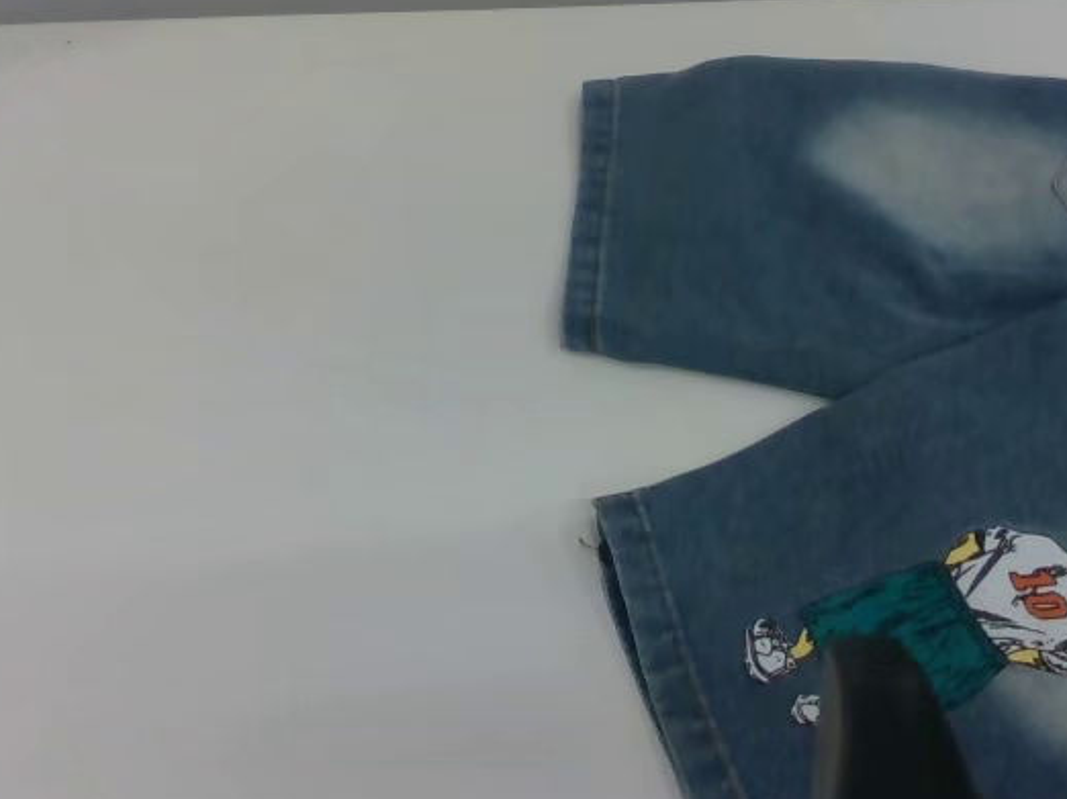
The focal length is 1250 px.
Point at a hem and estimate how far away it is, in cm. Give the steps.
Location: (642, 605)
Opposite edges: (655, 725), (705, 707)
Apparent span = sqrt((705 - 655)^2 + (725 - 707)^2) = 53 px
Real span: about 1.9 cm
Distance from the camera = focal length * real span / apparent span = 1250 * 1.9 / 53 = 44.8 cm
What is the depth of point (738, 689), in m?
0.447
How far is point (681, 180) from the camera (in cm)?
61.0
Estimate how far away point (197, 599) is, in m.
0.468
